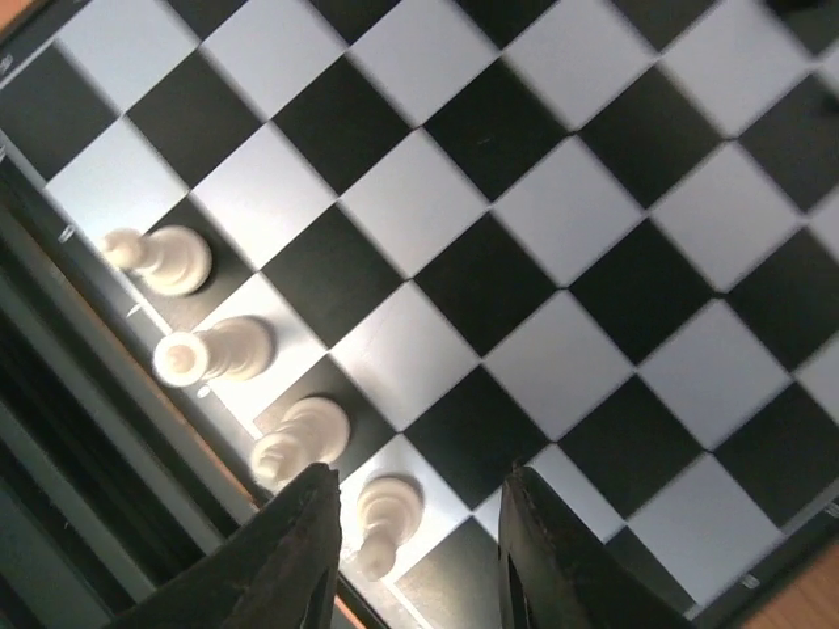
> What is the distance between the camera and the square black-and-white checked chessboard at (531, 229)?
5.8 inches
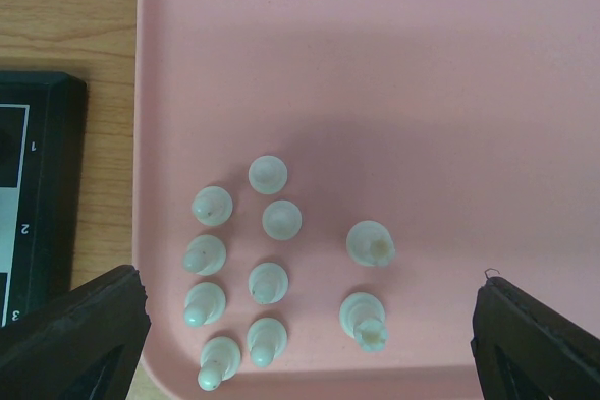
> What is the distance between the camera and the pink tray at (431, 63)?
6.7 inches
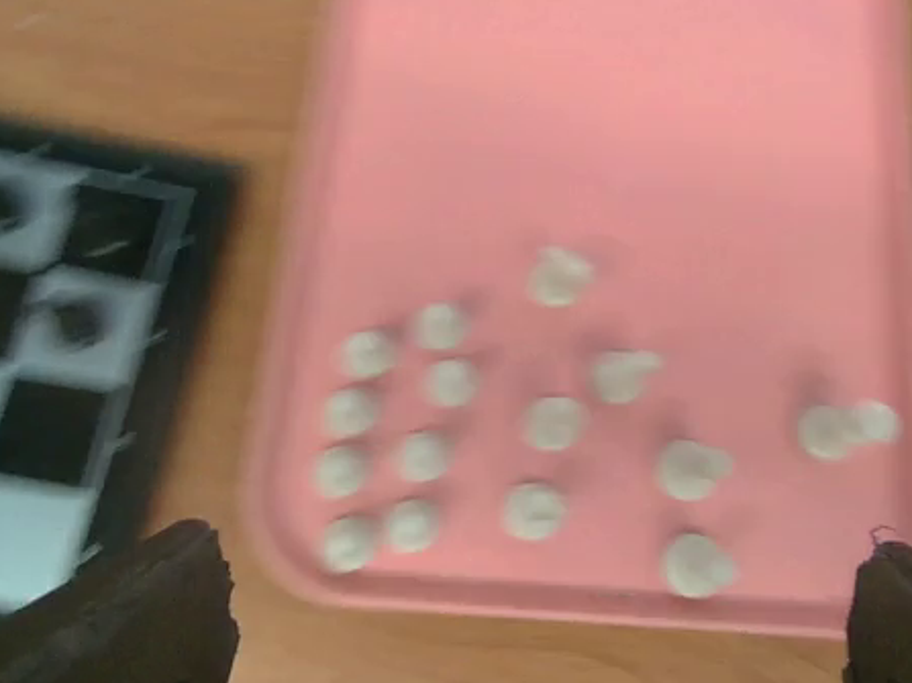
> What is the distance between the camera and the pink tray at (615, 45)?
12.3 inches
